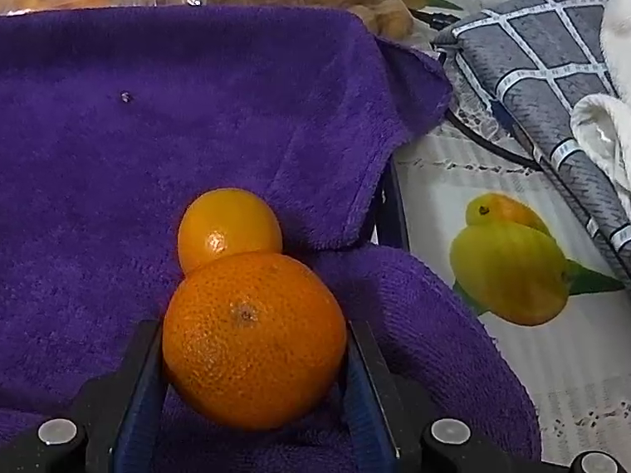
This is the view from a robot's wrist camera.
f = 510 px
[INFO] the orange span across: 1.5 in.
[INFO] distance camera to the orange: 3.9 in.
